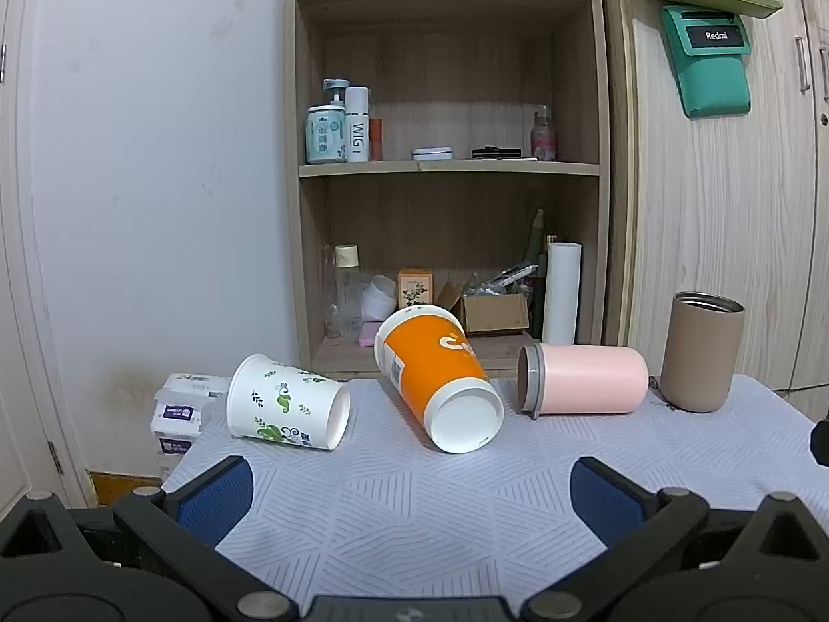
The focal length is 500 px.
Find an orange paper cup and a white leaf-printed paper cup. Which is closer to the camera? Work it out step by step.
Orange paper cup: at (424, 353), depth ≈ 40.6 cm
White leaf-printed paper cup: at (275, 401), depth ≈ 36.2 cm
Compare the depths: 36.2 < 40.6
Closer: white leaf-printed paper cup
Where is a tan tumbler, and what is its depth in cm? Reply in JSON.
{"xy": [705, 323], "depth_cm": 39.3}
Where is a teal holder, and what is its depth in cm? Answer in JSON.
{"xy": [708, 43], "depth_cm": 51.8}
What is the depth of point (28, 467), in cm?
103.2
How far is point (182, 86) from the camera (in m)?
0.970
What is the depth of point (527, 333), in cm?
91.1
